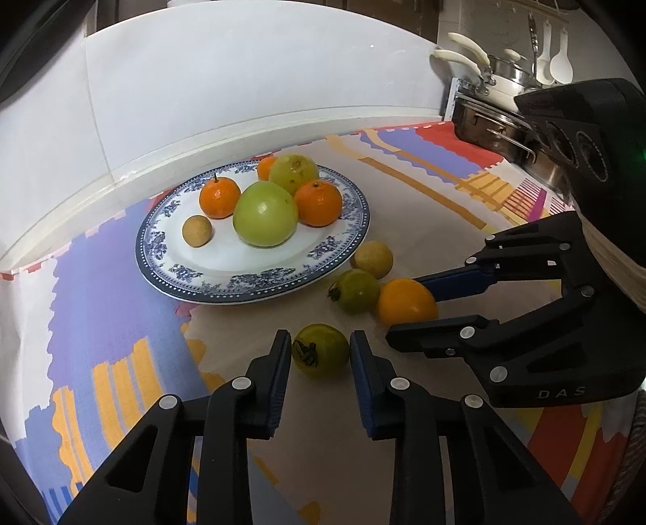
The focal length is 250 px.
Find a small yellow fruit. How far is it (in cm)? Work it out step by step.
Location: (373, 257)
Endpoints: (357, 249), (392, 266)
Size in the image = sqrt((392 - 357)**2 + (266 - 249)**2) = 39 px
Physical size ~ 2.8 cm
Depth = focal length * physical size / size in the image = 250 * 2.8 / 39 = 17.9 cm
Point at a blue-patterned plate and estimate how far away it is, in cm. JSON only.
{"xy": [227, 270], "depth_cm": 17.4}
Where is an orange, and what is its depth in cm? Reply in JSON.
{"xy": [404, 299], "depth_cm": 12.9}
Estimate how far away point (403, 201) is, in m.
0.254
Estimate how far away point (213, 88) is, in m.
0.220
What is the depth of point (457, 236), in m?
0.219
